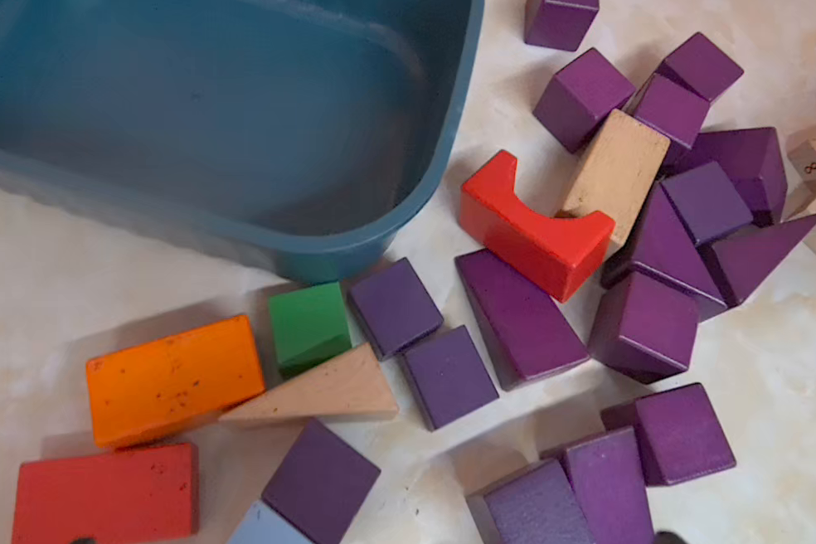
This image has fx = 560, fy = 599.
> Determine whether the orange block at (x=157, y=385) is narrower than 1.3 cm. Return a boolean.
false
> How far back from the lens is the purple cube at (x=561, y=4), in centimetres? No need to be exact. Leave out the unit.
28
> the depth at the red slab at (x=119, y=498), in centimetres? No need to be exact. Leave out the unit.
19
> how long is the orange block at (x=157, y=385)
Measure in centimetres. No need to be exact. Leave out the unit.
6
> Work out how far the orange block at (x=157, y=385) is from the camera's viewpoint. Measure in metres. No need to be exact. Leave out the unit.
0.20
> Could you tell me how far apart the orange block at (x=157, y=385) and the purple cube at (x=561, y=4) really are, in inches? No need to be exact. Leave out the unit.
10
